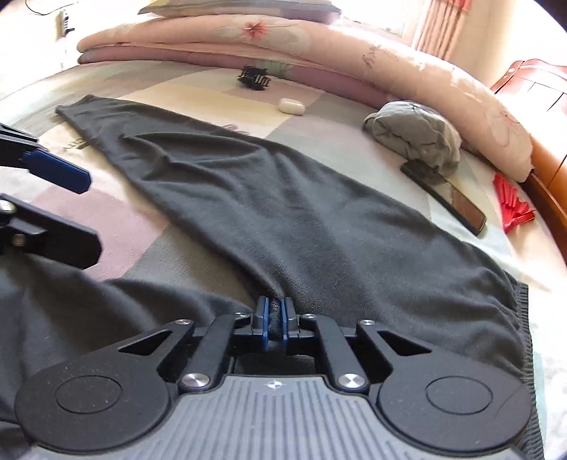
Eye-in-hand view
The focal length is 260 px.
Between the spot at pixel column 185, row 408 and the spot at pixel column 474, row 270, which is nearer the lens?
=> the spot at pixel column 185, row 408
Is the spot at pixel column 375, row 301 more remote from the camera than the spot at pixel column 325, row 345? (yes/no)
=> yes
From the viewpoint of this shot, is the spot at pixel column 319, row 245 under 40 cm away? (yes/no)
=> yes
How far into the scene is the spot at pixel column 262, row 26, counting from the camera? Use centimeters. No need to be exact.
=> 54 cm
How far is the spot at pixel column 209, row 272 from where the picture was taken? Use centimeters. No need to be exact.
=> 18 cm
